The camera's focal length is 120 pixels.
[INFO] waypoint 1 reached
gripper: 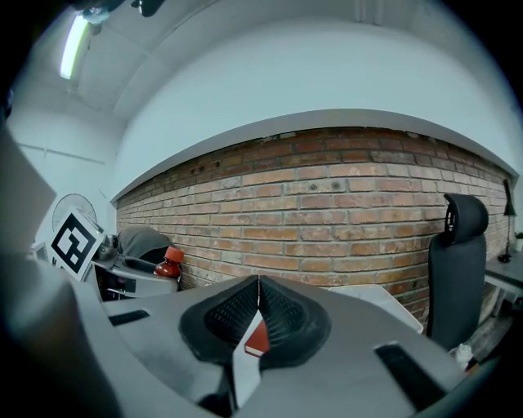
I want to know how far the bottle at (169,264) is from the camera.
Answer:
16.5 cm
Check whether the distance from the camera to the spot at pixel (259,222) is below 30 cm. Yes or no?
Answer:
No
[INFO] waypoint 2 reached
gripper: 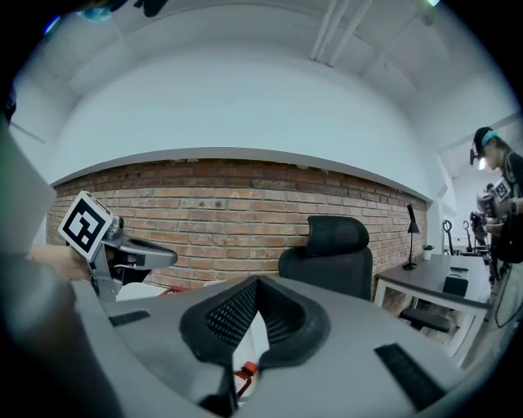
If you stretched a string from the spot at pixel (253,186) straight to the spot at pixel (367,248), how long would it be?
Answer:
65.8 cm
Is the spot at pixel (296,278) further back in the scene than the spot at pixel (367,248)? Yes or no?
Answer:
No
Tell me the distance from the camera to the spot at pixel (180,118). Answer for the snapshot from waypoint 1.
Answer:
53.0 cm
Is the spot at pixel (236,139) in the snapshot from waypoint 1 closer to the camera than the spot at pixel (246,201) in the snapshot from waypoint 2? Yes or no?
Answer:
Yes
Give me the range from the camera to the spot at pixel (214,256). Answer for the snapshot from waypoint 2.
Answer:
54.1 cm
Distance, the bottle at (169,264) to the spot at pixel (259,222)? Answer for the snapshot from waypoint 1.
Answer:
35.8 cm
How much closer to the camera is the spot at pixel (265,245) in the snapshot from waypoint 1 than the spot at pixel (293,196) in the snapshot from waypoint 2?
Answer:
14.9 cm
